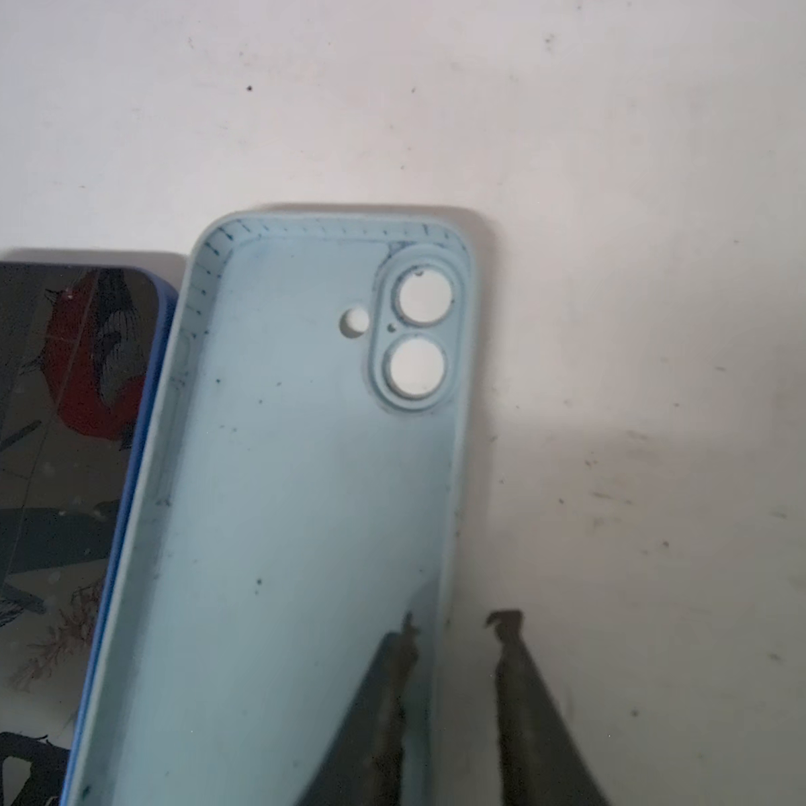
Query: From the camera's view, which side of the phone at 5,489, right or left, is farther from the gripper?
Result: Left.
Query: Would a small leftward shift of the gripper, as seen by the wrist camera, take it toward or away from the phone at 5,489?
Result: Toward.
